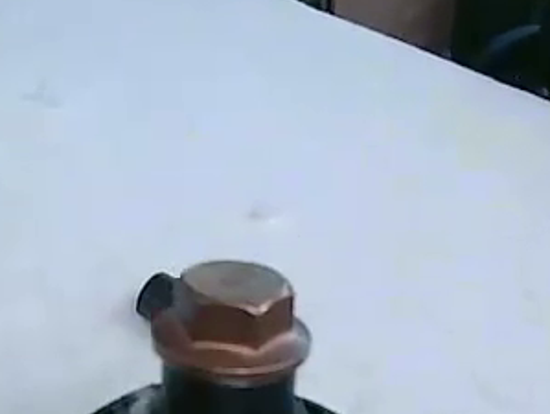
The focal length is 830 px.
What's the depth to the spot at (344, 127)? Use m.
It's roughly 0.424 m from the lens.
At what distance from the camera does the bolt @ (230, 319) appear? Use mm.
Looks like 112 mm.
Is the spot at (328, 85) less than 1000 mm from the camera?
yes
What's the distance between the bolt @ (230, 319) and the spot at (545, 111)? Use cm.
About 39.5 cm.
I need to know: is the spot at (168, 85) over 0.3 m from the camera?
yes
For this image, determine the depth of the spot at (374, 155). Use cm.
Somewhere near 40.5 cm.
